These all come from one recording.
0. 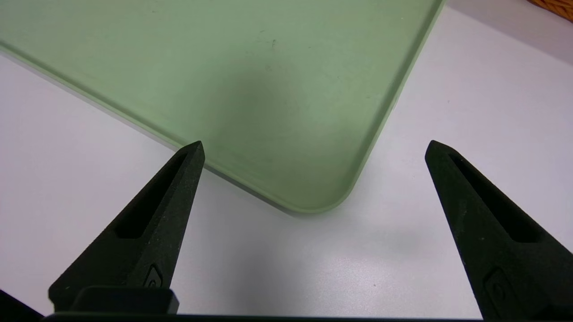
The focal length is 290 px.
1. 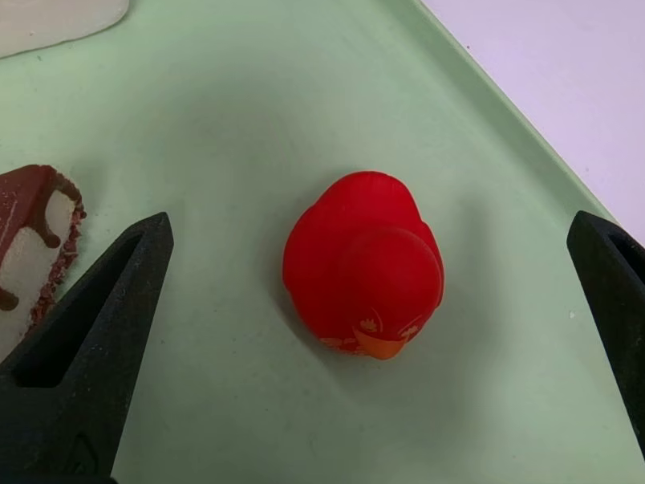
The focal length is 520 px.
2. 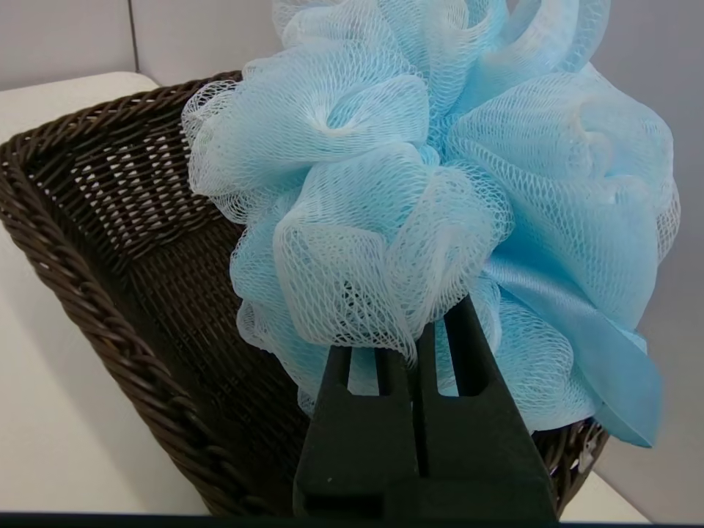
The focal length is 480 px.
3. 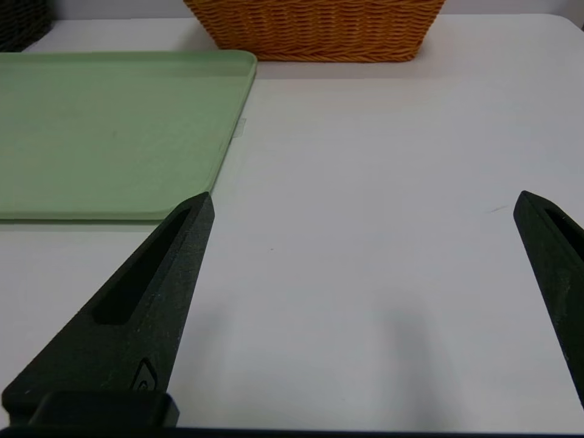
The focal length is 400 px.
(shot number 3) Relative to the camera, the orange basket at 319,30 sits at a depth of 41.0 cm.
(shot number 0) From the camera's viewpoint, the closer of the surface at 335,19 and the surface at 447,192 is the surface at 447,192.
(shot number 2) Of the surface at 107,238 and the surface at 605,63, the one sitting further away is the surface at 107,238.
